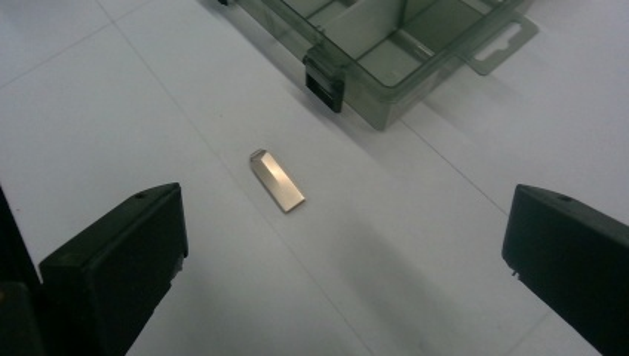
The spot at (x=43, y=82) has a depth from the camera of 213 mm.
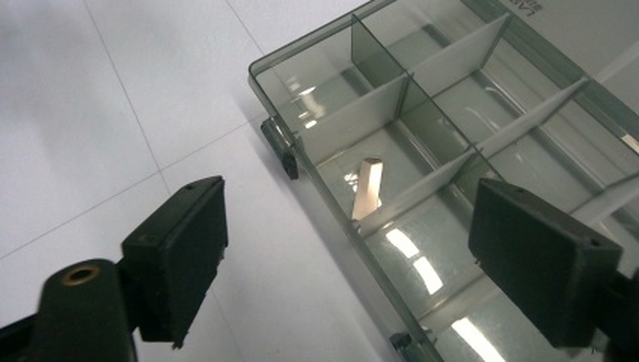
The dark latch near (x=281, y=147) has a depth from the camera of 157 mm.
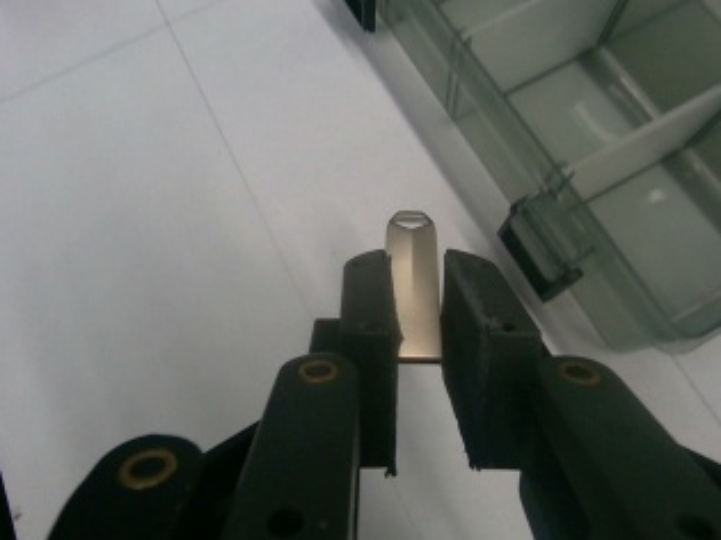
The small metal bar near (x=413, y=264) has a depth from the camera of 95 mm.
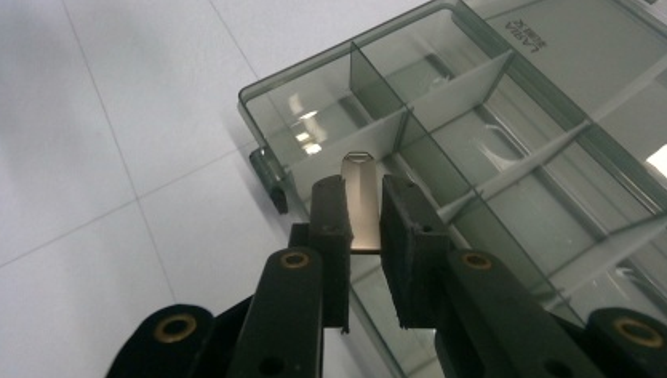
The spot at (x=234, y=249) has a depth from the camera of 177 mm.
